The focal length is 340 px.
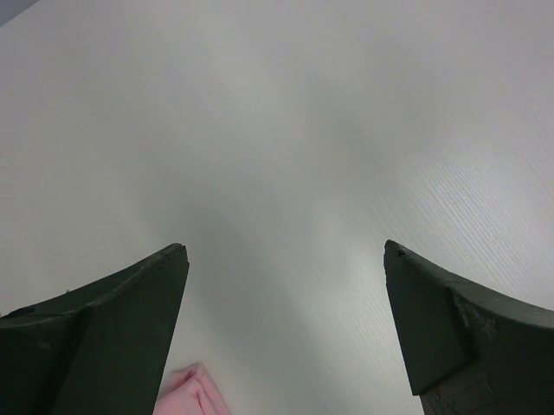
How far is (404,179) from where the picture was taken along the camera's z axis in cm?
32.1

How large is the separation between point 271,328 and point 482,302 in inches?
10.42

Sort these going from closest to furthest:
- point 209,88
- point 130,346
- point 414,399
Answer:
1. point 130,346
2. point 414,399
3. point 209,88

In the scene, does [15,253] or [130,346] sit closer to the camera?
[130,346]

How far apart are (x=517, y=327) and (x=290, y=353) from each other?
28.4cm

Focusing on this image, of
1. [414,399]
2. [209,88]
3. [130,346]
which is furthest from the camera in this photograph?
[209,88]

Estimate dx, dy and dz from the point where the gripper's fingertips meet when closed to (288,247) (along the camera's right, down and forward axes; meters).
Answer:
(0.006, 0.019, 0.177)

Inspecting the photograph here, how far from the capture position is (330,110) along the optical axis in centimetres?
33.3

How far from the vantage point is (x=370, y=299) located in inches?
12.43

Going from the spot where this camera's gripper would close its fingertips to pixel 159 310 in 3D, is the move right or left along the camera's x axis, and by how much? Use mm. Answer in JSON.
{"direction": "left", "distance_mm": 43}

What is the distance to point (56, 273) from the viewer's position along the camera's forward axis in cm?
34.6

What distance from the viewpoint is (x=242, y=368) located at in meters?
0.32

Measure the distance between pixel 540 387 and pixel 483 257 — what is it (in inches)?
11.34

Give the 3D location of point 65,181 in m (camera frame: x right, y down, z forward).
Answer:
(-0.228, -0.028, 0.353)

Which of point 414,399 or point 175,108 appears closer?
point 414,399

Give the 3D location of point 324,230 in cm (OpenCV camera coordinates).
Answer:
(4.1, 2.1, 32.4)

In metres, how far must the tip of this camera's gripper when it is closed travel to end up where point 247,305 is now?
0.20

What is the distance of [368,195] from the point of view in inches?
12.72

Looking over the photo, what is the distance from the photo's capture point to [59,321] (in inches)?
2.62

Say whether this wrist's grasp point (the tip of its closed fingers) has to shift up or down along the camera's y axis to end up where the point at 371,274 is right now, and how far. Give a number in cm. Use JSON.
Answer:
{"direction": "down", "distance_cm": 4.3}

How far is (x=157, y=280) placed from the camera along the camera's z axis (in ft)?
0.38

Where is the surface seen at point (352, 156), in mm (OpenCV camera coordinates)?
(69, -50, 327)

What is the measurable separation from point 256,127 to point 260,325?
0.19m

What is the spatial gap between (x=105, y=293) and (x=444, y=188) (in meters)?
0.31

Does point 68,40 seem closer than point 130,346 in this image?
No

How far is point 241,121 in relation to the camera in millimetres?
341

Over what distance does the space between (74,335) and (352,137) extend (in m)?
0.30
